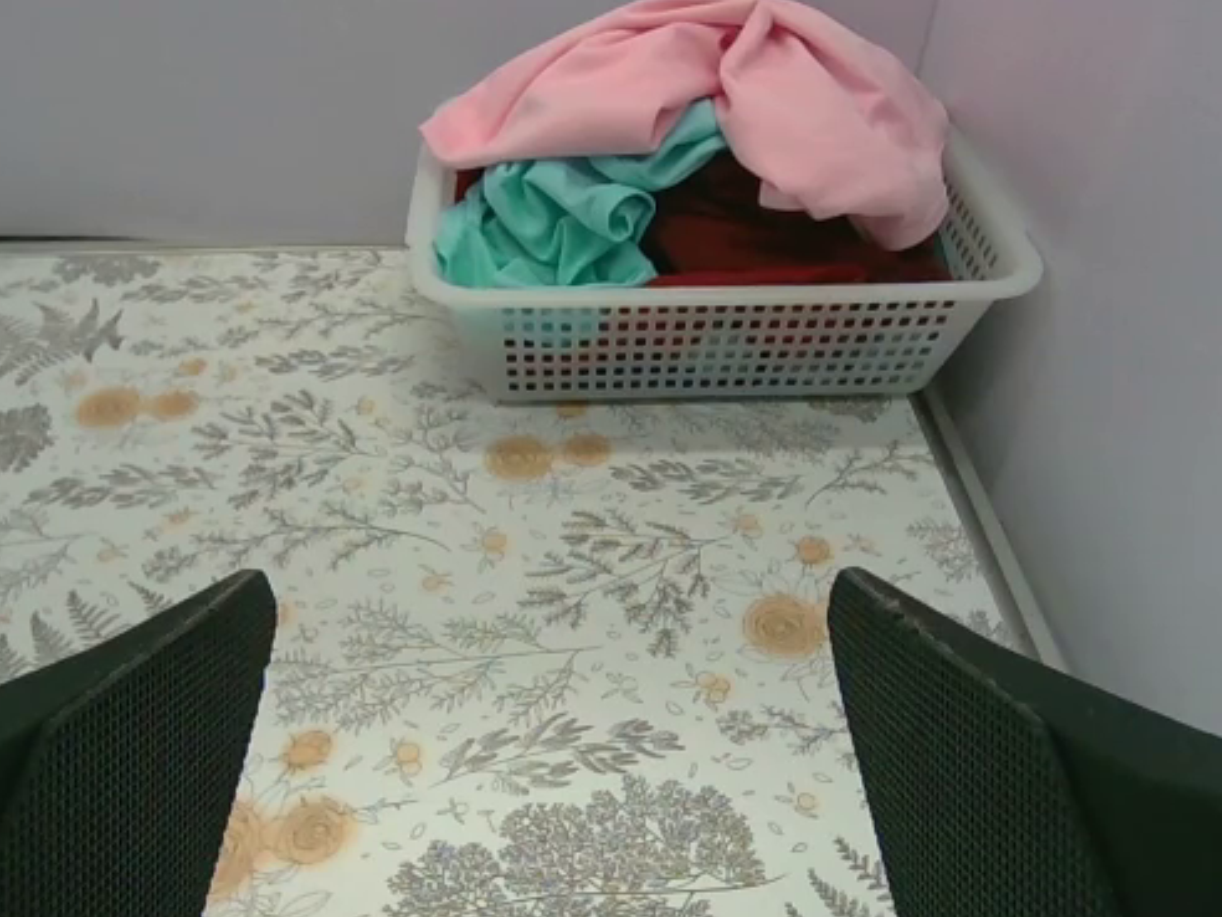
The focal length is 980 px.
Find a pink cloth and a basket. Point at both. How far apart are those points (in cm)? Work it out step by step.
Pink cloth: pixel (823, 113), depth: about 50.5 cm
Basket: pixel (786, 341), depth: about 54.7 cm
Difference across the image: about 11.4 cm
Depth difference = 54.7 - 50.5 = 4.2 cm
Distance = sqrt(difference across the image^2 + depth difference^2) = sqrt(11.4^2 + 4.2^2) = 12.1 cm
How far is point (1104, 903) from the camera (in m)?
0.074
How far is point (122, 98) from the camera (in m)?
0.700
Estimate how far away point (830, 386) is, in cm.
59.3
